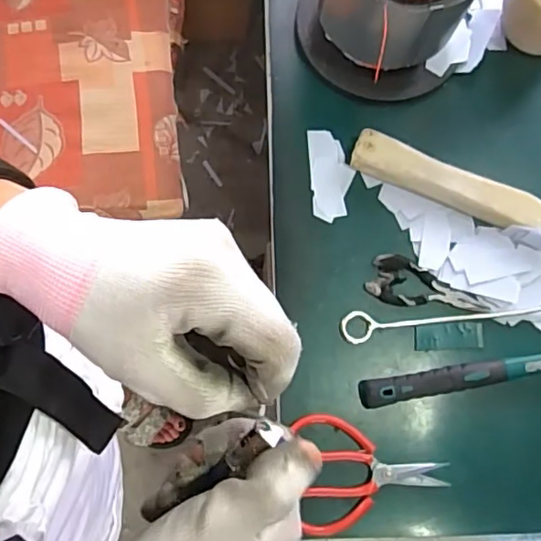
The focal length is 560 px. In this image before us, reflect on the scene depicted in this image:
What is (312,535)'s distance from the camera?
0.537 meters

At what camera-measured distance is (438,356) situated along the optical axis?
1.927ft

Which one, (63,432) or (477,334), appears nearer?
(63,432)

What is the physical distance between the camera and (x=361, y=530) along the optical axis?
1.762 ft

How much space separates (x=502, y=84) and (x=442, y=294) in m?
0.263

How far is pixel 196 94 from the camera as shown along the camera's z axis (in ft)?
4.532

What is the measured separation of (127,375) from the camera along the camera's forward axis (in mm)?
224

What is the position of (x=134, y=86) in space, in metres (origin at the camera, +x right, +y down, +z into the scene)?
(-0.205, -0.278, 0.840)

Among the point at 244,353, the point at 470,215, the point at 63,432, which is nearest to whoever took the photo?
the point at 244,353

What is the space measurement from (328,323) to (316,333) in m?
0.016

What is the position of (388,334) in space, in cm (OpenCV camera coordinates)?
(12.3, 6.6, 59.1)

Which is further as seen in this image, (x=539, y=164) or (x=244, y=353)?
(x=539, y=164)

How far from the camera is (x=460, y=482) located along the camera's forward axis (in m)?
0.554

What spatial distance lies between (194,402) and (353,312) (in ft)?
1.245

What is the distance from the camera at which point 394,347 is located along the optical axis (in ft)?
1.931

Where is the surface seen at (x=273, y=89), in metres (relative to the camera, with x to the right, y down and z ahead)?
(0.003, -0.210, 0.647)

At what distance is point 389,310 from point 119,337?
1.360 feet

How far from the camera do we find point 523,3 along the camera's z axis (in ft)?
1.980

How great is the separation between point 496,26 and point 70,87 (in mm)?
590

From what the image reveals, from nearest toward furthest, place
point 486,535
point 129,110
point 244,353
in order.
point 244,353 < point 486,535 < point 129,110

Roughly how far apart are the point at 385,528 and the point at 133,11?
2.558 feet

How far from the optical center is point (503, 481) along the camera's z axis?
1.841ft

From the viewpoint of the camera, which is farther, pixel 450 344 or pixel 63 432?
pixel 450 344
